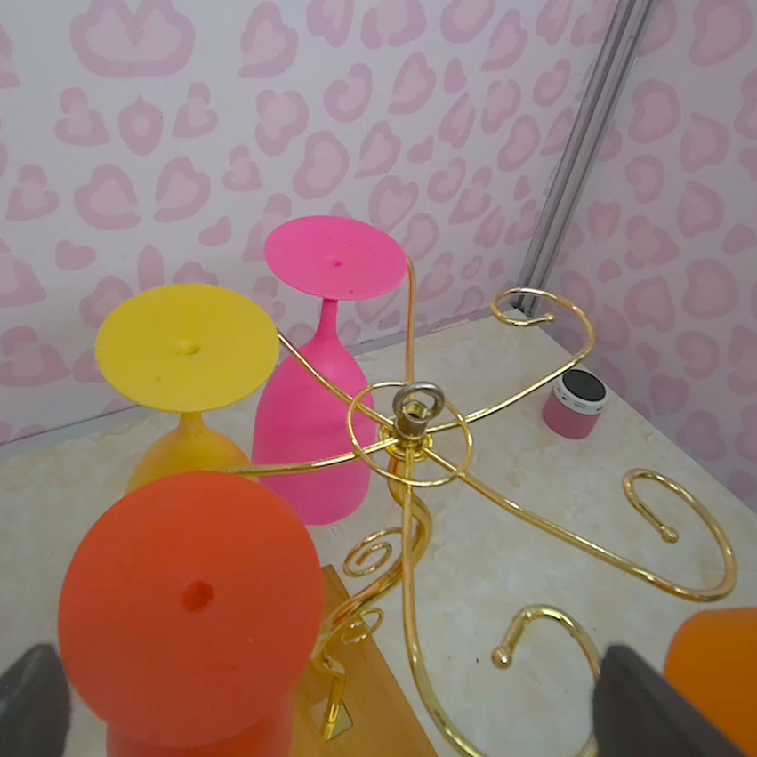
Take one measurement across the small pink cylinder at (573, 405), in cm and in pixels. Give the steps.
True size ≈ 8.1 cm
Edge pixels: (559, 434), (590, 372)
Apparent size = √((590 - 559)² + (434 - 372)²) = 69 px
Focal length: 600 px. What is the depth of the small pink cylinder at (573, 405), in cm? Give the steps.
Depth = focal length × true size / apparent size = 600 × 8.1 / 69 = 70.4 cm
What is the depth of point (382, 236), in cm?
34.0
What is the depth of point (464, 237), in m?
0.842
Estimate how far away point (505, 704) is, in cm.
49.5
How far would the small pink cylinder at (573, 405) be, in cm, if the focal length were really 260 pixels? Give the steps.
Depth = focal length × true size / apparent size = 260 × 8.1 / 69 = 30.5 cm
